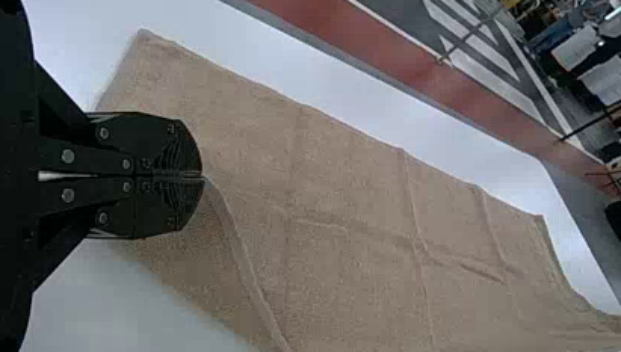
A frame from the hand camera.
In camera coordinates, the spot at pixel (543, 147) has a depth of 4.055 metres.
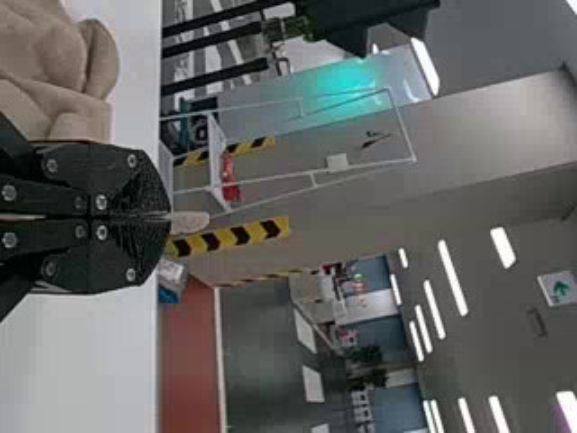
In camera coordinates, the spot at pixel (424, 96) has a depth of 2.735 metres.
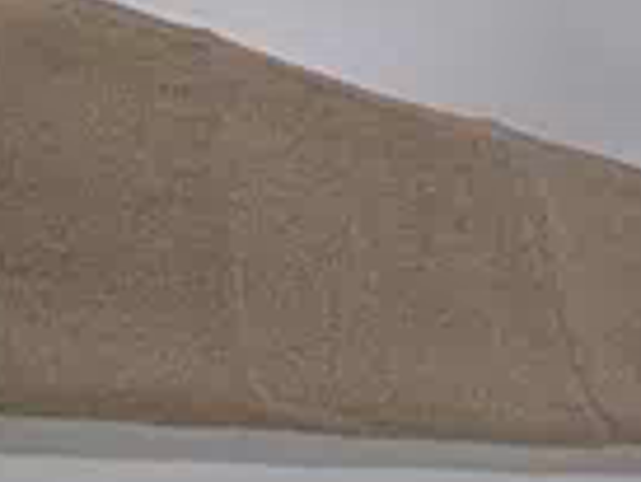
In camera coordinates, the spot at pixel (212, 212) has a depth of 0.386 metres.
